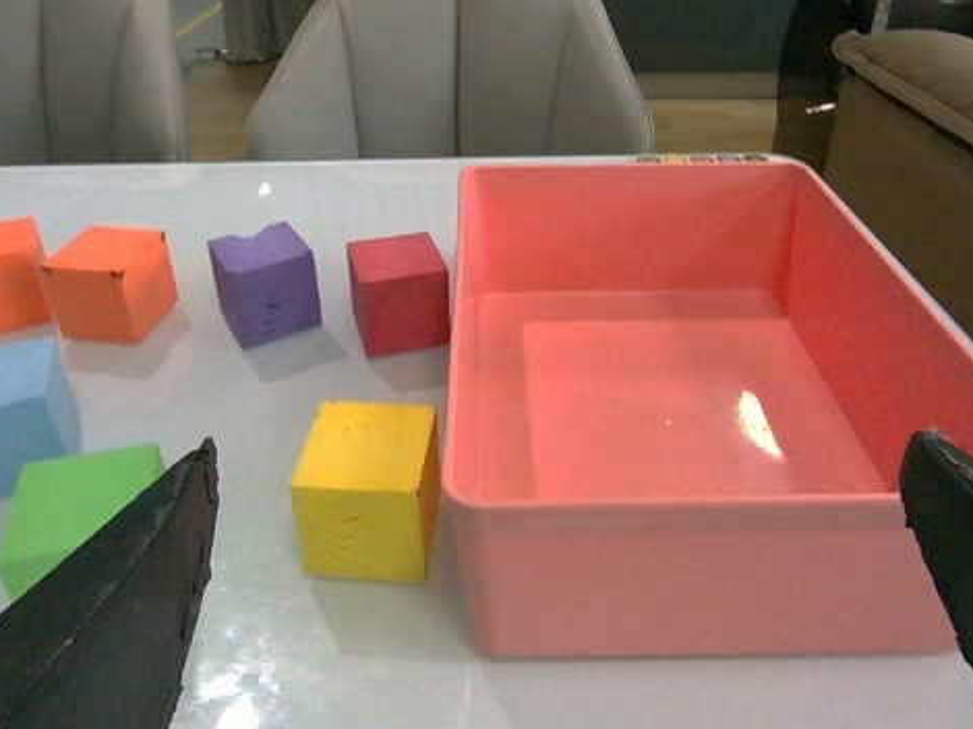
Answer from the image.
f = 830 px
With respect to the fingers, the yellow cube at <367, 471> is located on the left.
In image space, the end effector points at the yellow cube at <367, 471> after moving down.
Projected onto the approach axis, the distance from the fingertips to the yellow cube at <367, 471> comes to twenty-one centimetres.
